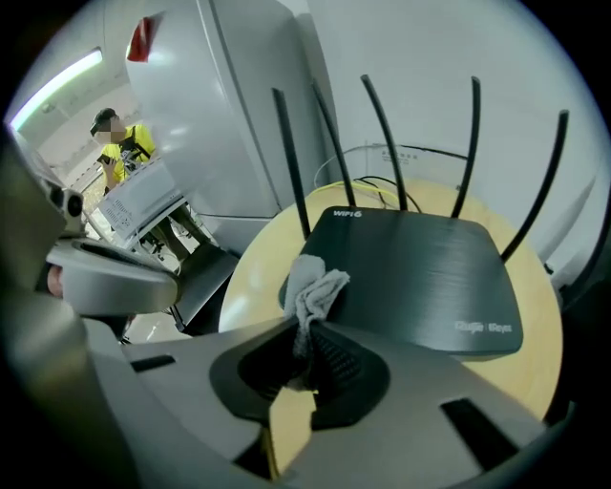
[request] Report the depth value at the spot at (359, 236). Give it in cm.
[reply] 16.6 cm.
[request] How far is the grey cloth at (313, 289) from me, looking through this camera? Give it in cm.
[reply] 11.6 cm.
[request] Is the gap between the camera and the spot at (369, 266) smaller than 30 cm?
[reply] Yep.
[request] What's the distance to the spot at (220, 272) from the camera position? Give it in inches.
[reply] 22.8 in.
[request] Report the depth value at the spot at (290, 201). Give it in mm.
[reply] 464 mm.
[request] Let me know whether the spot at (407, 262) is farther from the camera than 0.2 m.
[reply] Nope.
